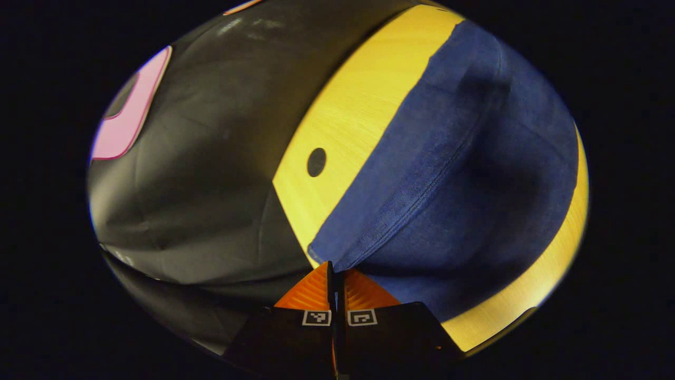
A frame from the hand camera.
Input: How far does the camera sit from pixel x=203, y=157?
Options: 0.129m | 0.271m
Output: 0.271m
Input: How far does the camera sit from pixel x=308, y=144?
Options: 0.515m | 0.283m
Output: 0.283m
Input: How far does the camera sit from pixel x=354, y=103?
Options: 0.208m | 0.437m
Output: 0.208m
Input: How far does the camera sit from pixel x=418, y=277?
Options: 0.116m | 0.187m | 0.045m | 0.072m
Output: 0.116m
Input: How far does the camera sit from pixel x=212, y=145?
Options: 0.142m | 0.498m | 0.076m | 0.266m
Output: 0.266m
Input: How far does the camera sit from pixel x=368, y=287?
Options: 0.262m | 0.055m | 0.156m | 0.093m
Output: 0.093m
